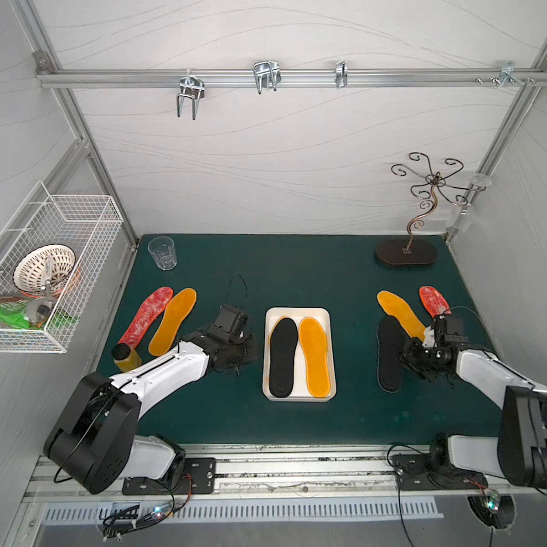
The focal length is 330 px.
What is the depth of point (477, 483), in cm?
74.0
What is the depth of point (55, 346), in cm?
59.3
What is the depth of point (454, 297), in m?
1.078
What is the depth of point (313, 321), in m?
1.012
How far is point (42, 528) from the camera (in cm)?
69.7
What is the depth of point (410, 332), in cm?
99.3
